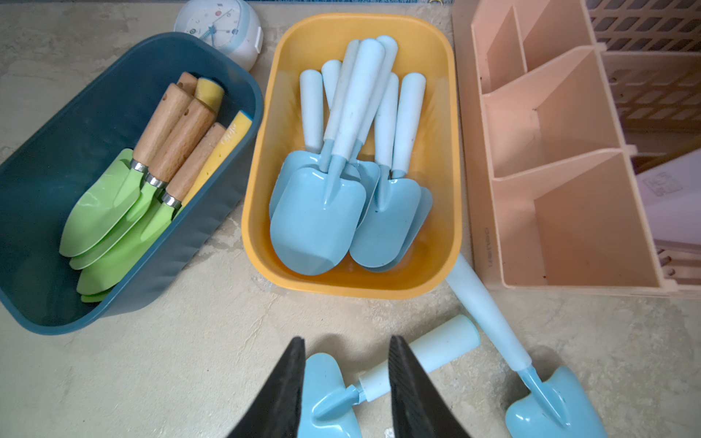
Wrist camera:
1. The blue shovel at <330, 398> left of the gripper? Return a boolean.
True
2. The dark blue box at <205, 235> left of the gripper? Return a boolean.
True
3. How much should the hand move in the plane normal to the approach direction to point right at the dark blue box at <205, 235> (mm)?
141 millimetres to the left / 36 millimetres down.
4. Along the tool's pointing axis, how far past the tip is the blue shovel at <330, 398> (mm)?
~52 millimetres.
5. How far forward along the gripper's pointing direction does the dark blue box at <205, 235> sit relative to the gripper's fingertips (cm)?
~14.6 centimetres.
